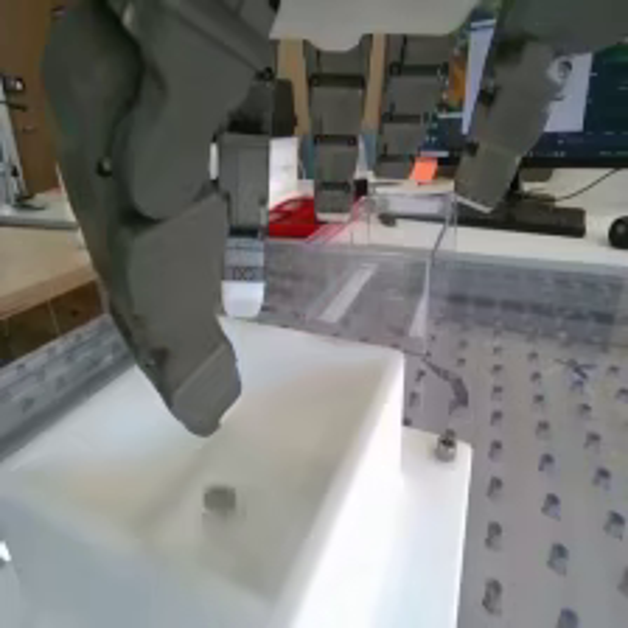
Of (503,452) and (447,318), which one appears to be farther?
(447,318)

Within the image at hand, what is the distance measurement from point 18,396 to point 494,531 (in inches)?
11.69

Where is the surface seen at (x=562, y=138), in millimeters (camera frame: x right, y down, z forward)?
(580, -312, 906)

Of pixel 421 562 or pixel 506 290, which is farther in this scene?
pixel 506 290

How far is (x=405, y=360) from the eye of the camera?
0.935 feet

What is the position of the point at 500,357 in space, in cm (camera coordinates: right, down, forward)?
(13.4, 2.5, 28.1)

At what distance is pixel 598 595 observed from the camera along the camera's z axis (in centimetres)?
14.3

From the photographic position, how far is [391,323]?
30.7cm

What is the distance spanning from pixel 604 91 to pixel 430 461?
987 mm

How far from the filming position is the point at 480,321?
0.33 meters

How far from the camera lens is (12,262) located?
0.89 meters

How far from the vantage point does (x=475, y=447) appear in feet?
0.68

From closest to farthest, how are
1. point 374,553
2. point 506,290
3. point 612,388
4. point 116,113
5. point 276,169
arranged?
point 116,113 → point 374,553 → point 612,388 → point 506,290 → point 276,169

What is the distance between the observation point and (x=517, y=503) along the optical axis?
0.18 m

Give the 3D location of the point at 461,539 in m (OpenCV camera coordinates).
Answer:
(0.058, 0.069, 0.154)

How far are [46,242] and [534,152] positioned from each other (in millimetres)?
1281

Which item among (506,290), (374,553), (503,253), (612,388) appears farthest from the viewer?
(503,253)

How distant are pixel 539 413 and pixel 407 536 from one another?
0.12 m

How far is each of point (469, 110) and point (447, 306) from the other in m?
0.81

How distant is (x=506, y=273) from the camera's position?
1.388ft

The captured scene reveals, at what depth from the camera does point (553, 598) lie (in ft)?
0.47

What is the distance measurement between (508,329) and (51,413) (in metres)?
0.34

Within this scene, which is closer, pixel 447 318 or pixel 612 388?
pixel 612 388
